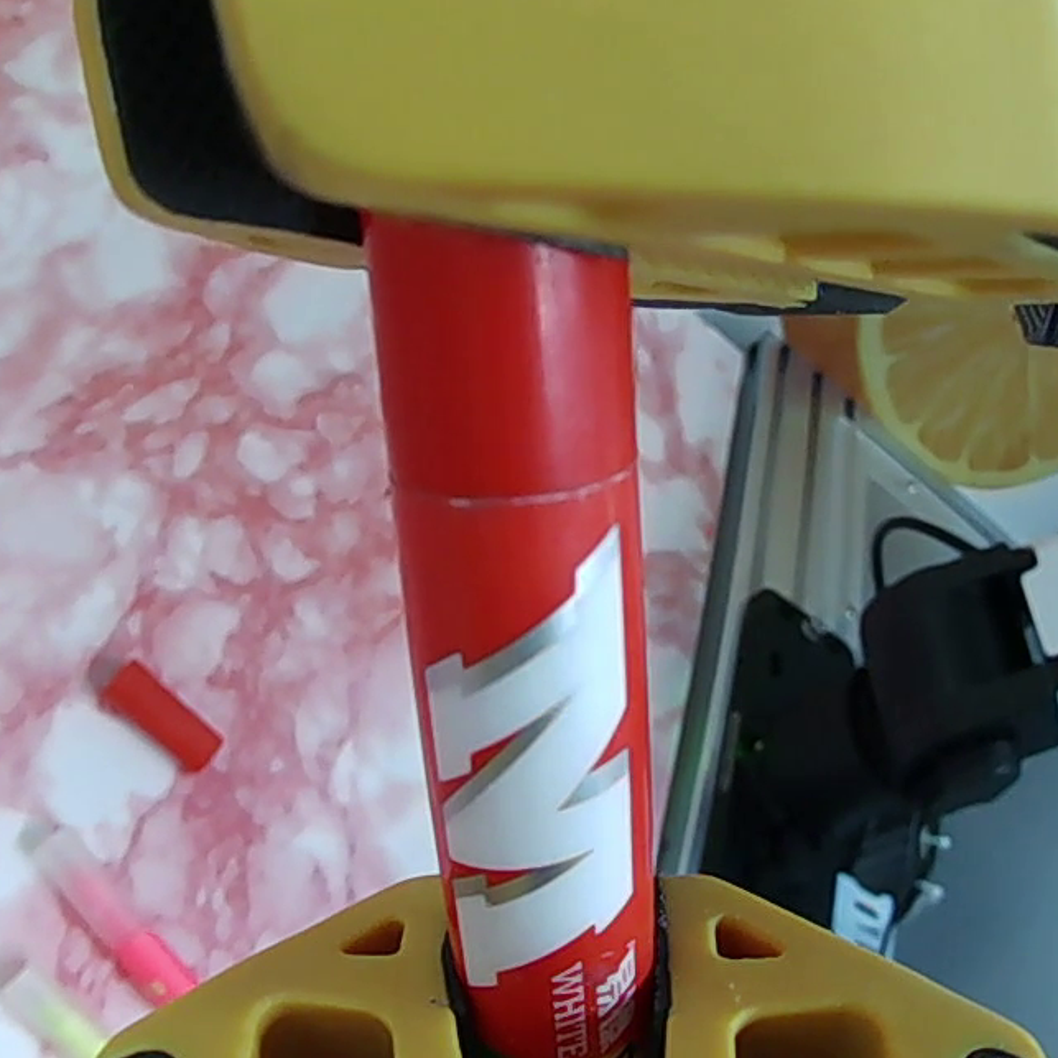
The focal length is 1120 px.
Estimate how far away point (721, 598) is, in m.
0.52
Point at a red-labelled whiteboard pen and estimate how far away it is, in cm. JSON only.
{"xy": [502, 338], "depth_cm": 5.5}
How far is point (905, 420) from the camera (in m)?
0.72
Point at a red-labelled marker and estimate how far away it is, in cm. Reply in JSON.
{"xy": [129, 690], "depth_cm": 30.5}
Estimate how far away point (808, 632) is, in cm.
52.4
